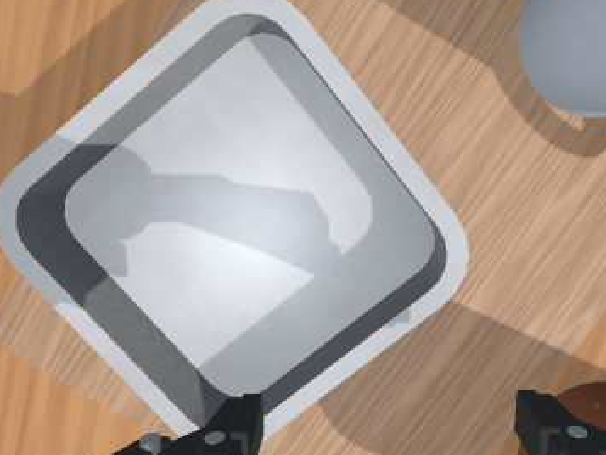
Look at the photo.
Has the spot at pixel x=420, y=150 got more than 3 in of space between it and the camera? Yes
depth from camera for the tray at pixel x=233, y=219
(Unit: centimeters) 21.5 cm
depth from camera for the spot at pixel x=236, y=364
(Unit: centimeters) 22.4 cm
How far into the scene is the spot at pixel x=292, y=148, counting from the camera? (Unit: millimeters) 208 mm
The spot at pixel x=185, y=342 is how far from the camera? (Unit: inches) 8.9 in
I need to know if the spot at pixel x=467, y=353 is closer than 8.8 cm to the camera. No
